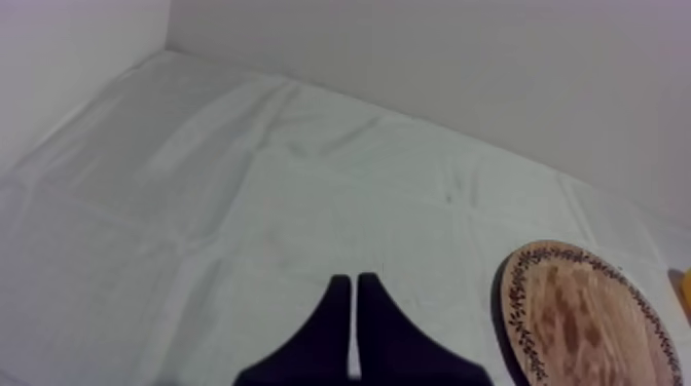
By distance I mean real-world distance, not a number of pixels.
The Euclidean distance from pixel column 353, row 153 to pixel column 443, row 223 measures 15 centimeters.
The actual distance between pixel column 214, row 302 and pixel column 269, row 316 is close to 5 centimeters.
The range from the camera to pixel column 241, row 249 is 35 centimeters.
The camera sees pixel column 214, row 302 at a depth of 30 centimeters.
Weighing pixel column 106, row 229 against pixel column 489, row 104 for camera distance, the nearer is pixel column 106, row 229.
Pixel column 269, row 316 lies at roughly 30 centimeters from the camera.
